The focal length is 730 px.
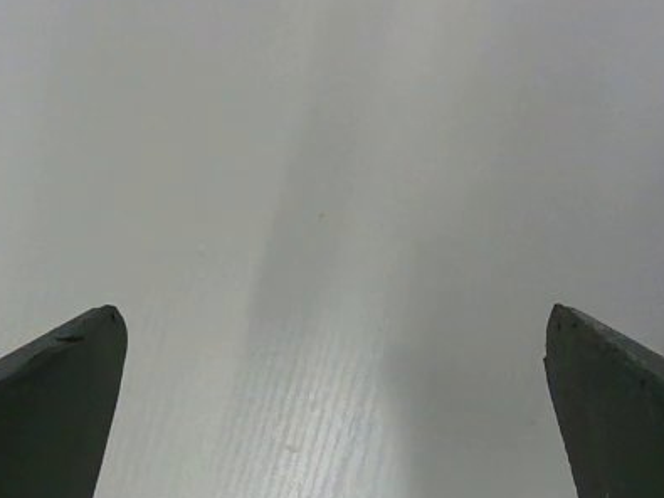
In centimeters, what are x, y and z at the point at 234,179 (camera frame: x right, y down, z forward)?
(-3.4, -2.4, 25.4)

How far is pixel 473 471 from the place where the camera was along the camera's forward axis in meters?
0.21

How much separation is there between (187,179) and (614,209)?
14.4cm

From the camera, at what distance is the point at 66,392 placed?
0.12 m

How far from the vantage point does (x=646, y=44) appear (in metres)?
0.21

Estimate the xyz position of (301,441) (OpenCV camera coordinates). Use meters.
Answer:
(-0.009, 0.060, 0.227)

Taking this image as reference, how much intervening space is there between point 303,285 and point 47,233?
10.9cm

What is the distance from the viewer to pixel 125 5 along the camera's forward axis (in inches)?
11.37

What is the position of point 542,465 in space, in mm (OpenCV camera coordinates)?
(59, 60, 201)

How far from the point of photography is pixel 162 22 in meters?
0.28

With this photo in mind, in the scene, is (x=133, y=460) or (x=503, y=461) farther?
(x=133, y=460)

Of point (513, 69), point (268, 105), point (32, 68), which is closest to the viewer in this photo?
point (513, 69)

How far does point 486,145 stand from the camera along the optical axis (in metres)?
0.23

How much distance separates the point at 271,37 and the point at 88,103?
80 mm

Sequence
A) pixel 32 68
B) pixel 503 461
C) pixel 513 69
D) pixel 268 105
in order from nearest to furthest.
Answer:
pixel 503 461
pixel 513 69
pixel 268 105
pixel 32 68

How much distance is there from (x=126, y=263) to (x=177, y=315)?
0.098ft

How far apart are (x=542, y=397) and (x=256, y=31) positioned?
16.1 centimetres

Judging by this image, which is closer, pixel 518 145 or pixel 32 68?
pixel 518 145

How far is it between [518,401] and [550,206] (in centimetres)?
5.8

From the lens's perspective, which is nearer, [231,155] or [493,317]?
[493,317]

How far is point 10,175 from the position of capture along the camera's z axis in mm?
291

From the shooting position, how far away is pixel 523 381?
0.21 meters

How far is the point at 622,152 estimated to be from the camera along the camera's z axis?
211mm
